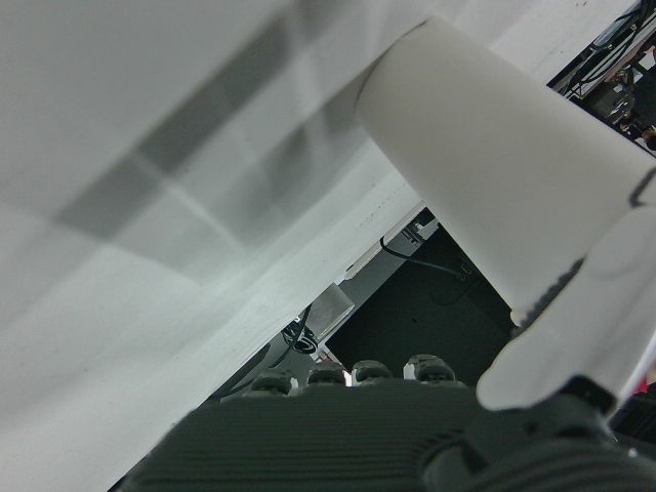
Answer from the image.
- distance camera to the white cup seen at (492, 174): 14.5 cm
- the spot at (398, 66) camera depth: 17.0 cm
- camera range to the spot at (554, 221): 13.3 cm
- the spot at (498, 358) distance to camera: 8.4 cm
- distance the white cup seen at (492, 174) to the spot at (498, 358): 7.7 cm
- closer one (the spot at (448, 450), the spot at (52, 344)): the spot at (448, 450)
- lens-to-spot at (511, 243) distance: 14.2 cm
